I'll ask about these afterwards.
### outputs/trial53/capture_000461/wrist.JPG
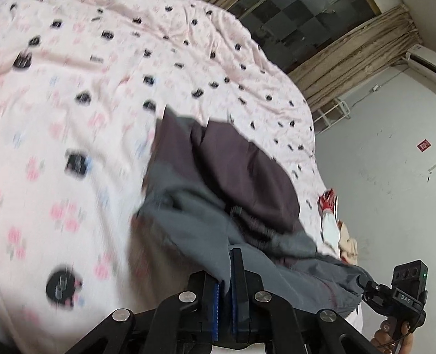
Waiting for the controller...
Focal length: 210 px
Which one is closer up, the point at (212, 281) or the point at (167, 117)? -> point at (212, 281)
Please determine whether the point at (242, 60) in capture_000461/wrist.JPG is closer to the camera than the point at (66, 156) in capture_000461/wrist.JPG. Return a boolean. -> false
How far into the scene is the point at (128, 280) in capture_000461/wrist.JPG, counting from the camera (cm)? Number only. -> 14.5
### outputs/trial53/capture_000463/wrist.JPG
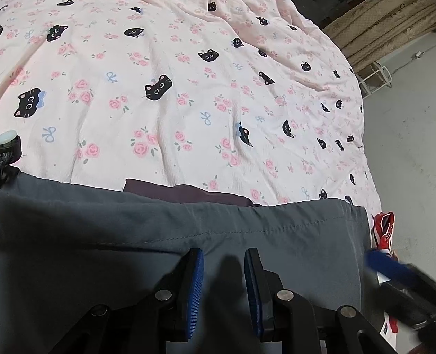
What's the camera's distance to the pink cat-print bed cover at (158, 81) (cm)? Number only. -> 20.9
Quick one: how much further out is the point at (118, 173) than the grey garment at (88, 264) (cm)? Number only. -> 6.4
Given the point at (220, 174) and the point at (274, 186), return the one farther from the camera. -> point at (274, 186)
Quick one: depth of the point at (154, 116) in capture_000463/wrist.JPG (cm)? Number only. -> 19.1
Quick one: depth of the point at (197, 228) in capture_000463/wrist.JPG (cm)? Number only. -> 12.0
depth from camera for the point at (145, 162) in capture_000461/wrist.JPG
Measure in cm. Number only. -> 23.7
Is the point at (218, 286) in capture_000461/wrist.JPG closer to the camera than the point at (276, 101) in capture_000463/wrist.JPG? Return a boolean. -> true
